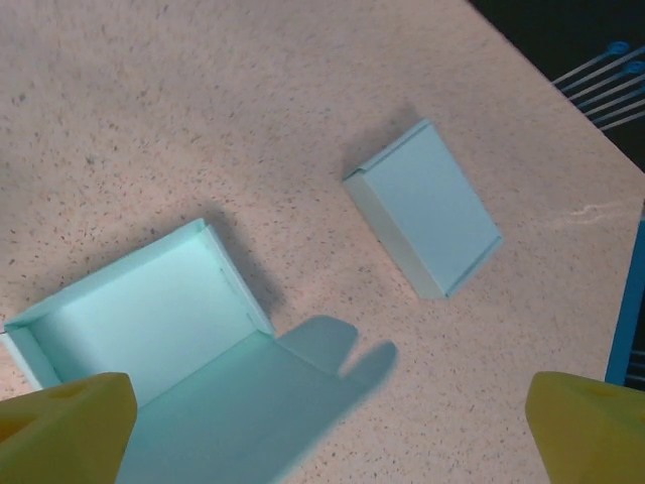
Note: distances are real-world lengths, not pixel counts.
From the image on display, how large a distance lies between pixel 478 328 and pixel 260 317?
264 millimetres

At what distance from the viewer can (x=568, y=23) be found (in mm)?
473

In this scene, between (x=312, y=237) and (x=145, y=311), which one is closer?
(x=145, y=311)

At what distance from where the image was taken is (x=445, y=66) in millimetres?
473

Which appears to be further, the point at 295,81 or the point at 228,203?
the point at 295,81

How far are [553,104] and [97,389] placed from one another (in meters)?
0.636

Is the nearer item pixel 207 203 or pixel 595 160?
pixel 207 203

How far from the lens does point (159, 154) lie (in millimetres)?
332

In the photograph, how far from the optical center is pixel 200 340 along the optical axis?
1.072 feet

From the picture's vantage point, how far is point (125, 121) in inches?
12.74

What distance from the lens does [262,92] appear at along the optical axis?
0.375 m

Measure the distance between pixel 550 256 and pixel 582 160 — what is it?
0.162m

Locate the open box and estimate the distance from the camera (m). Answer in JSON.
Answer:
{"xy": [141, 313], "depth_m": 0.312}

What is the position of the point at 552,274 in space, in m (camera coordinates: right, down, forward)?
(0.296, 0.037, 0.507)

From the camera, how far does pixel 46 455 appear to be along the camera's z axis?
6.7 centimetres

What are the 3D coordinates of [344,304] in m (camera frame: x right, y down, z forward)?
(0.020, 0.056, 0.385)

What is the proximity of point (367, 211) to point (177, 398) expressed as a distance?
0.770 feet

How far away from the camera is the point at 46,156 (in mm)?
299
